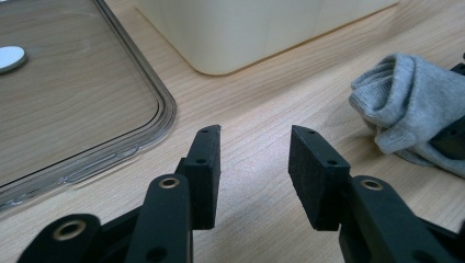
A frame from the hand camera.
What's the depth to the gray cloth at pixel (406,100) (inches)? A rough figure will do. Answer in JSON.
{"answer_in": 5}
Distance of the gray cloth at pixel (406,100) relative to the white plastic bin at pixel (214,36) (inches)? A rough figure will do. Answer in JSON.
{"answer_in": 5}
